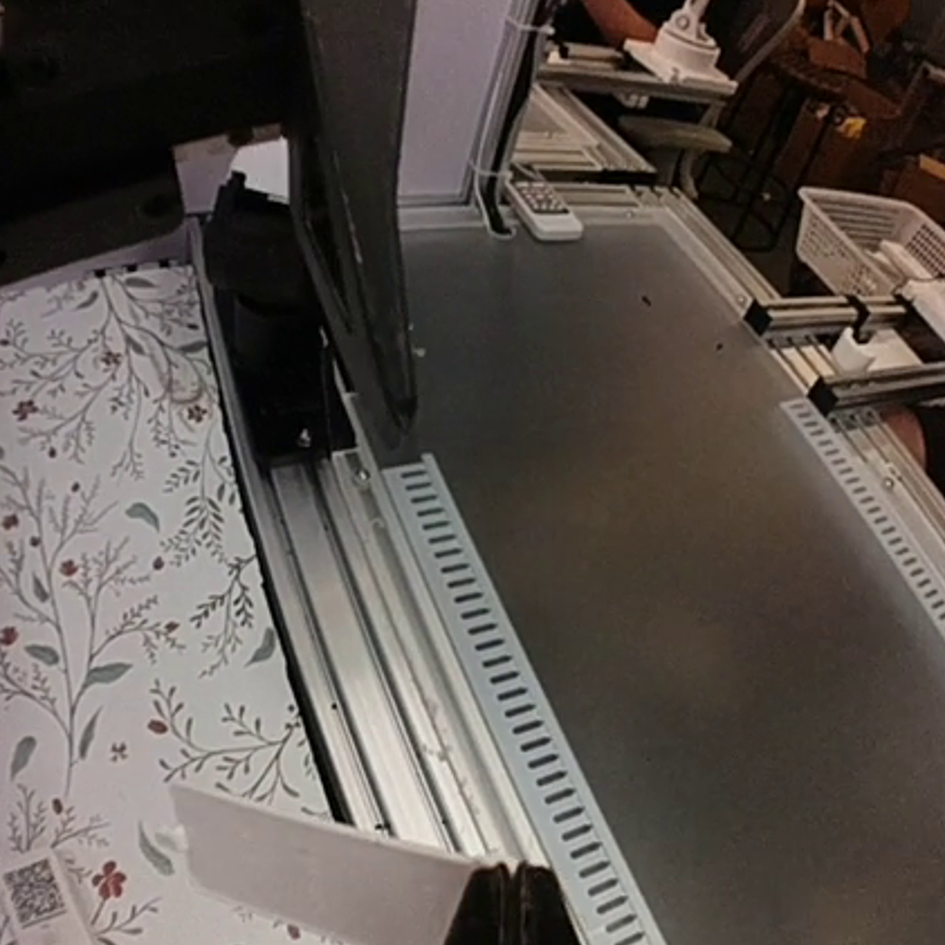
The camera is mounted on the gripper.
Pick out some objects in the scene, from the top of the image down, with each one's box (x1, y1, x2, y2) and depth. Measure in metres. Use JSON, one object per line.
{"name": "brown cardboard box", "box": [806, 36, 866, 79], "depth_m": 3.560}
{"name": "stool", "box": [723, 54, 848, 251], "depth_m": 2.112}
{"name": "brown cardboard box", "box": [844, 79, 902, 123], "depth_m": 2.690}
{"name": "brown cardboard box", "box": [774, 105, 880, 191], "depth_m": 2.576}
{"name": "white remote control", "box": [505, 177, 584, 242], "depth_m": 0.743}

